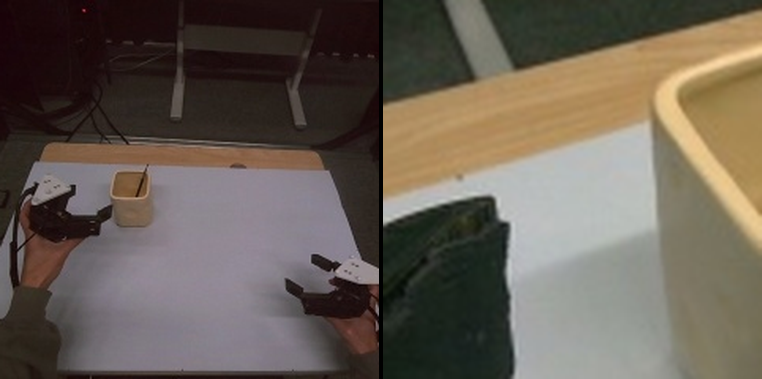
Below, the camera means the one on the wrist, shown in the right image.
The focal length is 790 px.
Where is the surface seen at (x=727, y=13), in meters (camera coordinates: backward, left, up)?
(-1.629, -0.317, 0.367)

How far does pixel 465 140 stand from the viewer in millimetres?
420

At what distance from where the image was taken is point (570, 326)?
29.8 cm

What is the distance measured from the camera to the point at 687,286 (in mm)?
223

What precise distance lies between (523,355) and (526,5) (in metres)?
1.509

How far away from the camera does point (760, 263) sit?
0.548 ft

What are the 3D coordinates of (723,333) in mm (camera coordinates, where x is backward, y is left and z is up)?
(-204, -39, -38)

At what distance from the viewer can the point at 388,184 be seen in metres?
0.402

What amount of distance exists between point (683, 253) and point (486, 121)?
232 millimetres

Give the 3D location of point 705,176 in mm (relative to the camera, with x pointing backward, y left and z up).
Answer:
(-183, -30, 3)

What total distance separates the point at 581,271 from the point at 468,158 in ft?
0.381

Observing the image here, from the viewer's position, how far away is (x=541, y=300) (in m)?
0.309

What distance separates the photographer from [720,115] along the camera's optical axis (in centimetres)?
22.2

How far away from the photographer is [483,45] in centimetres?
155.4

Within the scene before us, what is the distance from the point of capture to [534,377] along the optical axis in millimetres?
284
